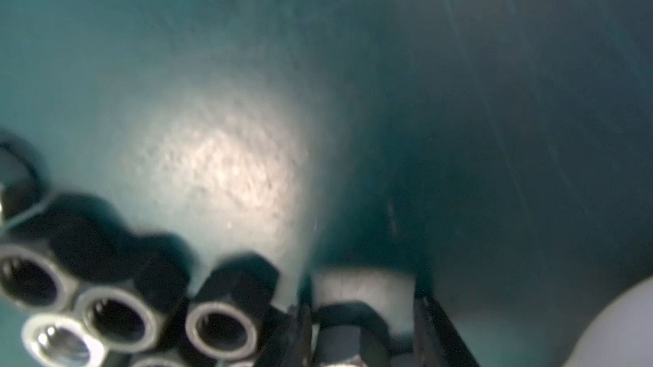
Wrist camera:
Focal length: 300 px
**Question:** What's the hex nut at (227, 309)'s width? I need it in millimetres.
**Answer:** Approx. 20 mm.

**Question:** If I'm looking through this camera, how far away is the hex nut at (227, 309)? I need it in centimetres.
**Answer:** Approx. 8.1 cm.

